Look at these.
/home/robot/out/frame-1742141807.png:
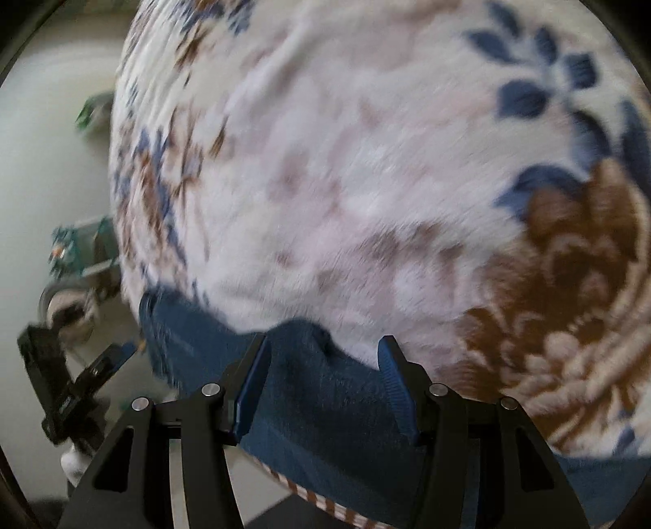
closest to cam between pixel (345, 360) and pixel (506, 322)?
Pixel (506, 322).
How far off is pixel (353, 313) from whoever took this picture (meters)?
0.128 m.
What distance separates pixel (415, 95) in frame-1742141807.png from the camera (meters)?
0.074 m.
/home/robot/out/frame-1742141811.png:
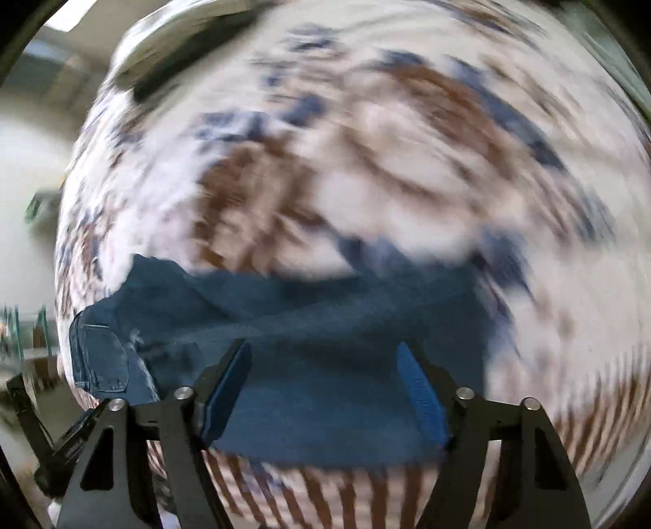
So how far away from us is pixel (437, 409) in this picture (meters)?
0.067 m.
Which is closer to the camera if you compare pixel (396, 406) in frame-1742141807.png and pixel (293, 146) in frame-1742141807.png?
Pixel (396, 406) in frame-1742141807.png.
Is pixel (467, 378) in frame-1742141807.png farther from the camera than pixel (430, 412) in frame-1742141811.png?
Yes.
